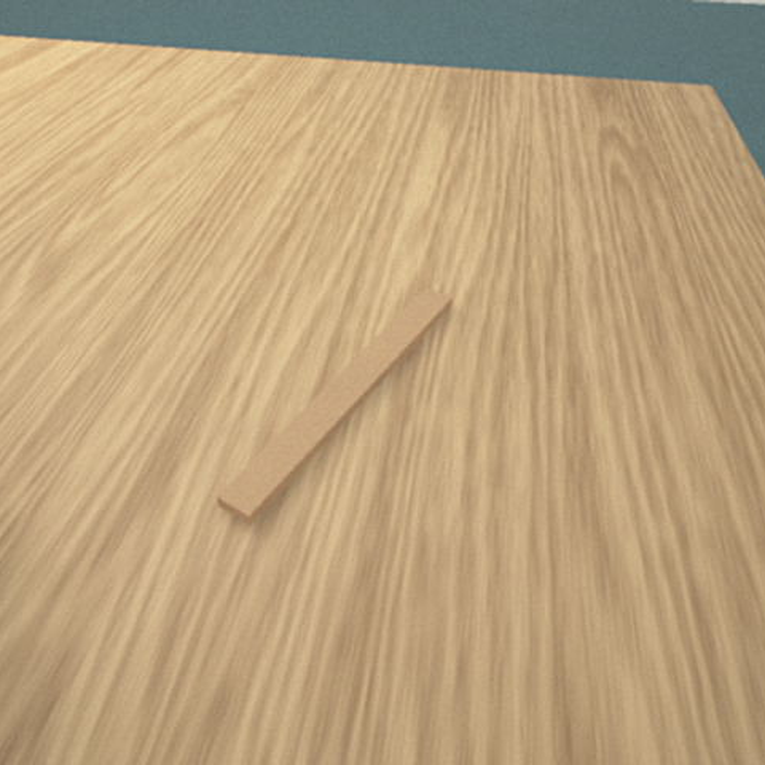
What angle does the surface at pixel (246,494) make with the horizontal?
0 deg
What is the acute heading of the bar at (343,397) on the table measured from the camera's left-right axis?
59 deg
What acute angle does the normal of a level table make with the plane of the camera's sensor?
43 deg
